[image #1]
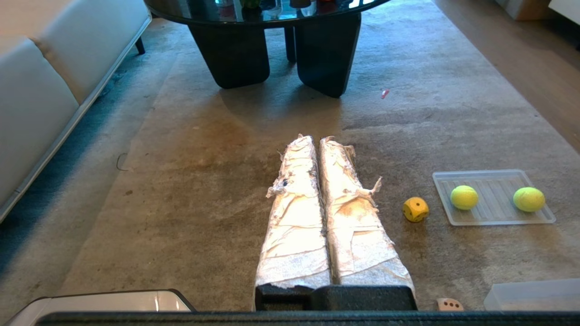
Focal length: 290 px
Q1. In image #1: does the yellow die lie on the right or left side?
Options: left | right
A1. right

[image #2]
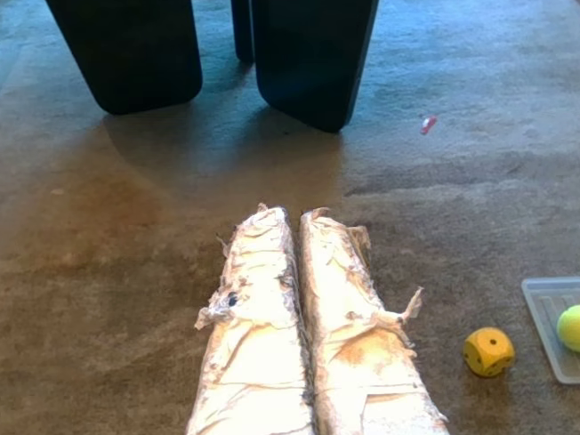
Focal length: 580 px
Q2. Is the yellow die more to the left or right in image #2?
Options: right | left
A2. right

